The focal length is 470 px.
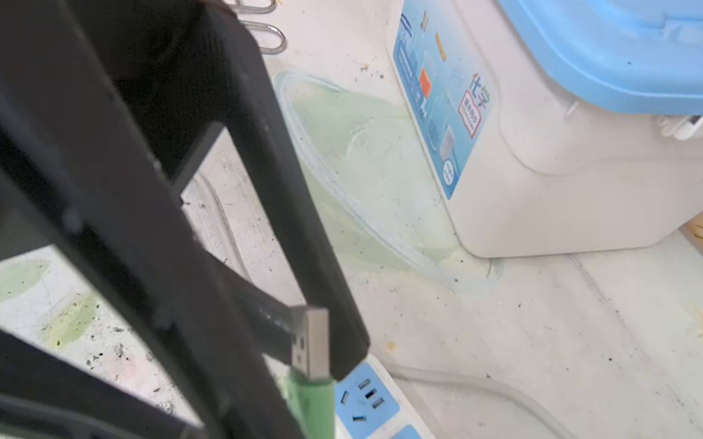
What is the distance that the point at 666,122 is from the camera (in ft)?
0.91

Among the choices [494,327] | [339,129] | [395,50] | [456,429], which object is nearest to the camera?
[456,429]

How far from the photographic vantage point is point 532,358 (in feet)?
1.14

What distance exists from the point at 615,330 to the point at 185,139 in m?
0.37

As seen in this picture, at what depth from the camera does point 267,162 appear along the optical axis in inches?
4.39

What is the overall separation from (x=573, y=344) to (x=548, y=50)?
208mm

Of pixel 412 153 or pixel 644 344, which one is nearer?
pixel 644 344

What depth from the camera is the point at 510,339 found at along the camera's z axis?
0.35m

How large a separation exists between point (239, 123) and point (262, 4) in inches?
19.05

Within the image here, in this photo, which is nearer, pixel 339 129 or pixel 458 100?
pixel 458 100

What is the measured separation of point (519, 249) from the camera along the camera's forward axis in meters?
0.38

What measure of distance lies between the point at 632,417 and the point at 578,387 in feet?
0.13

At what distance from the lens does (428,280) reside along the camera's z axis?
36.7cm

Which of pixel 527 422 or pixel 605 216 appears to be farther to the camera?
pixel 605 216

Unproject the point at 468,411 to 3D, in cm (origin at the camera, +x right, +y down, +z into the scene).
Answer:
(7.7, 12.0, 31.2)

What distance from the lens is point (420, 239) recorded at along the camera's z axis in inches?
15.27

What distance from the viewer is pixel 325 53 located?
0.51 metres

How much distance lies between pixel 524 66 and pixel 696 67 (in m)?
0.08

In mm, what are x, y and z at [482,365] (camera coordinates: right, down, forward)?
(91, 97, 334)

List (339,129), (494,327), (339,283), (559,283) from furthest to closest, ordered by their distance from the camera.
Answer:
(339,129) > (559,283) > (494,327) > (339,283)

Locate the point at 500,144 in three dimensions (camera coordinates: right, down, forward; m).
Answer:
(0.096, -0.044, 0.322)

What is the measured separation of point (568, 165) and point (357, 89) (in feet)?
0.78

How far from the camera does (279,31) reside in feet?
1.69
